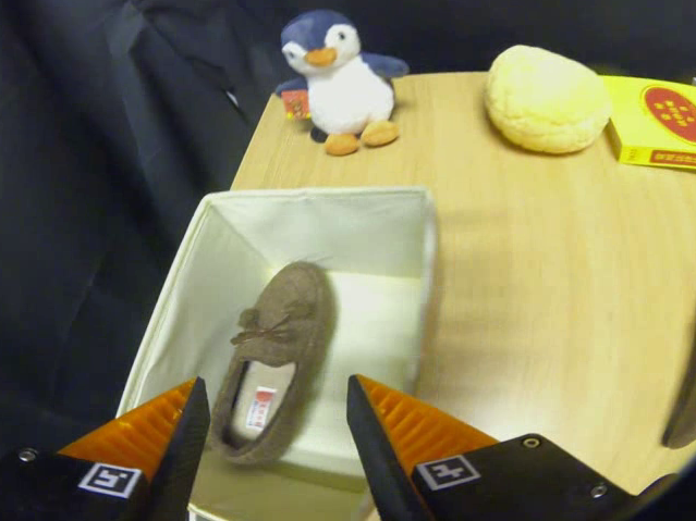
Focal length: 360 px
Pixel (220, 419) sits 0.29 m from the camera.
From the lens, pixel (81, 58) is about 0.46 m away.
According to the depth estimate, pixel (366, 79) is 0.41 m from the camera.
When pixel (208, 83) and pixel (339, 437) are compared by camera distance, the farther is pixel (208, 83).
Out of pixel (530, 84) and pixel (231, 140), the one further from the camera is pixel (231, 140).
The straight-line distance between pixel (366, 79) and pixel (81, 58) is 0.60 m.
